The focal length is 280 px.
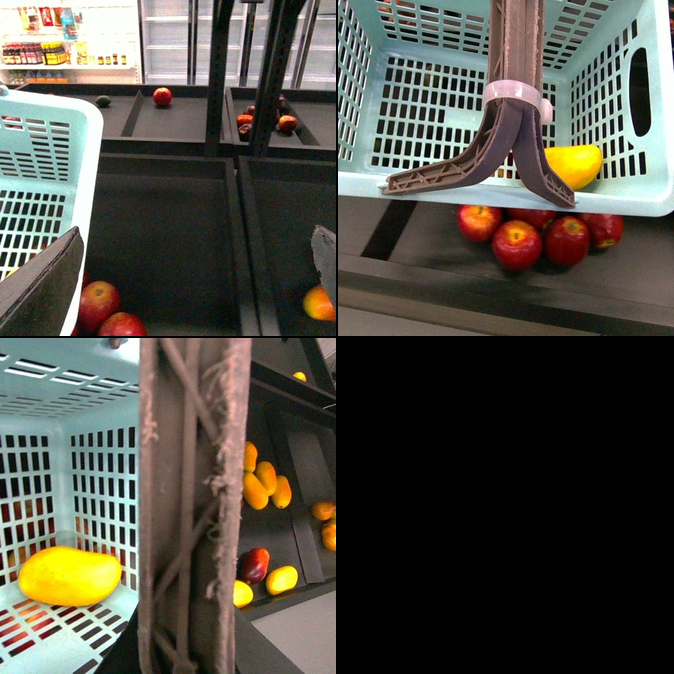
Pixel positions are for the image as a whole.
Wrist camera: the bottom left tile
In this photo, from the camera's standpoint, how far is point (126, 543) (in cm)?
30.4

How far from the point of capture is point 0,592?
291mm

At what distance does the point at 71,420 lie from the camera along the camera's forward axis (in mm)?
306

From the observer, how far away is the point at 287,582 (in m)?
0.743

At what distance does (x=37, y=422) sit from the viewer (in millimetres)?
304

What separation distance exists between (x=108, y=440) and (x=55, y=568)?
5.75 inches

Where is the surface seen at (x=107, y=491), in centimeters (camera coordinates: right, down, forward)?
(-6.7, -1.6, 30.6)

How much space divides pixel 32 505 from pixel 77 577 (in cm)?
10.3

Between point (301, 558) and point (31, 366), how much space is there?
3.046ft

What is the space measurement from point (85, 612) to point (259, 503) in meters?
0.632

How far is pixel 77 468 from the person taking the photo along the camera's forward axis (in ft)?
1.075

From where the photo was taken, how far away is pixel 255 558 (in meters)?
0.676

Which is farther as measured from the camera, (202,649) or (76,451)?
(76,451)

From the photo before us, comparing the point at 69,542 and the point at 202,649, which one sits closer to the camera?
the point at 202,649

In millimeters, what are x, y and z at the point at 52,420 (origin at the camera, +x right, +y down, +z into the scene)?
(-133, -97, 311)

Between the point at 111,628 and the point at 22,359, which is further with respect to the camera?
the point at 111,628

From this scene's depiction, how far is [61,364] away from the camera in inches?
6.28

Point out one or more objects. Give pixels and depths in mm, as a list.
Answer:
- mango [69, 577]: 283 mm
